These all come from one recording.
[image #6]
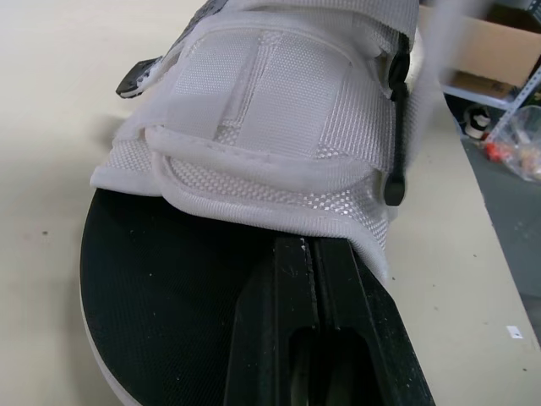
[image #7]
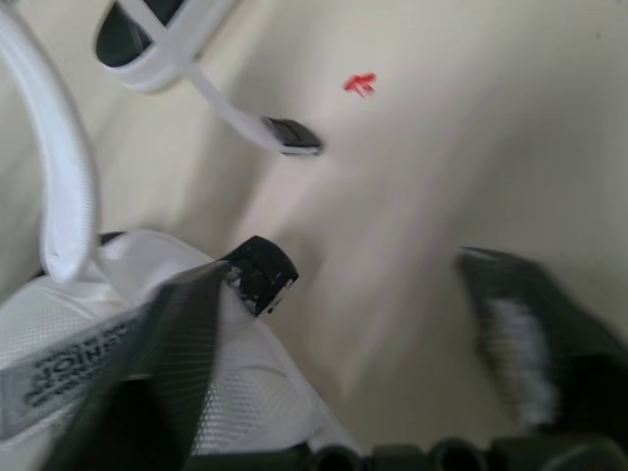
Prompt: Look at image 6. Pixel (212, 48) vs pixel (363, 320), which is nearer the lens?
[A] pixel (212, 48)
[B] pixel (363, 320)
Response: B

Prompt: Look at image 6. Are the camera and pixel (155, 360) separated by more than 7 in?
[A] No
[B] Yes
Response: A

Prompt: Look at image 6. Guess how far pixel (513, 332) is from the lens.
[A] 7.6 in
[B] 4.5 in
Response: B

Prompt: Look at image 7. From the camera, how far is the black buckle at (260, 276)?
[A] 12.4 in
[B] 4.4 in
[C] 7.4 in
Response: B

